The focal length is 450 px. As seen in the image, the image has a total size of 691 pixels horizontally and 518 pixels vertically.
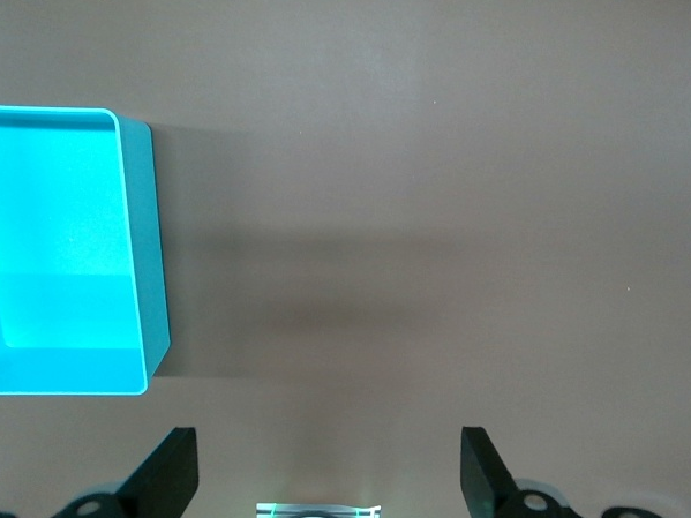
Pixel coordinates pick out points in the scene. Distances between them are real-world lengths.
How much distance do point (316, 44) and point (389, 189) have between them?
19.0 centimetres

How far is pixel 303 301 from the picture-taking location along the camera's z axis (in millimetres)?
606

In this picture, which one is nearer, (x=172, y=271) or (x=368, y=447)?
(x=172, y=271)

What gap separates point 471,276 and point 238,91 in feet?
1.231

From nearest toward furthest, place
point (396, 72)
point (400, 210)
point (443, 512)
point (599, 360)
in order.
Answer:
1. point (396, 72)
2. point (400, 210)
3. point (599, 360)
4. point (443, 512)

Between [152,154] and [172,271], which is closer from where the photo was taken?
[152,154]

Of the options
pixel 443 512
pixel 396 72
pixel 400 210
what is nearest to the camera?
pixel 396 72

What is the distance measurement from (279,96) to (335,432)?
474mm

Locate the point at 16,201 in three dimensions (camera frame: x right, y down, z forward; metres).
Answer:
(-0.413, -0.072, 0.571)

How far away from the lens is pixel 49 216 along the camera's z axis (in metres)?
0.576

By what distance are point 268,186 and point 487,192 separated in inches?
10.94

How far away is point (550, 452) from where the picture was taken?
0.676 meters

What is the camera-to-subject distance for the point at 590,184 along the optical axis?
0.564 metres

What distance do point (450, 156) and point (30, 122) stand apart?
50.9 centimetres

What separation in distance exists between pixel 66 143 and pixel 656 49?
721 millimetres

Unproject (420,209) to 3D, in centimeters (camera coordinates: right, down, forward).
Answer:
(9.6, -6.4, 57.3)

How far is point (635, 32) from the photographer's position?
51.7 centimetres

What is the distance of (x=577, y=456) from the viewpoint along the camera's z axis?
0.679 meters

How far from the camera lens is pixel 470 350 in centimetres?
62.7

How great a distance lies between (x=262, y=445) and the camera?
2.194 feet

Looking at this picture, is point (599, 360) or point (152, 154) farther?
point (599, 360)

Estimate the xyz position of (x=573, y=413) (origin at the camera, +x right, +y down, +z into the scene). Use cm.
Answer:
(34.5, 23.4, 65.7)

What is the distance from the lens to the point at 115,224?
57.9cm
